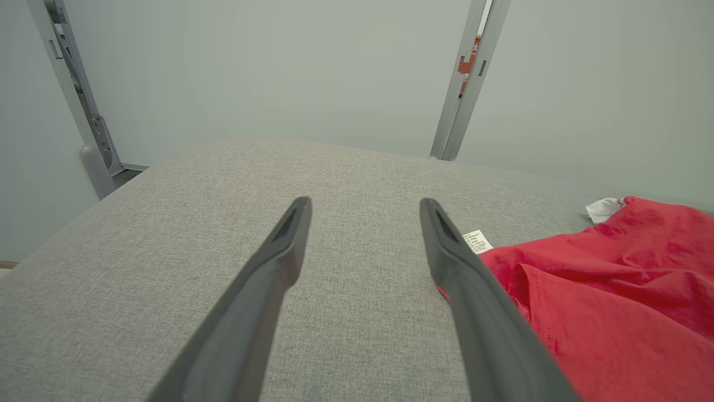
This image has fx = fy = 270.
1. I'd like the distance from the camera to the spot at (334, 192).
approx. 0.321 metres
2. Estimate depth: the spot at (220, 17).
approx. 0.617 metres
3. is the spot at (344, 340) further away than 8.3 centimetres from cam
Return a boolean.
true
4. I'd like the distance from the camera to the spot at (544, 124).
approx. 0.689 metres
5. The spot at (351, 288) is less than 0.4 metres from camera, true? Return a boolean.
true
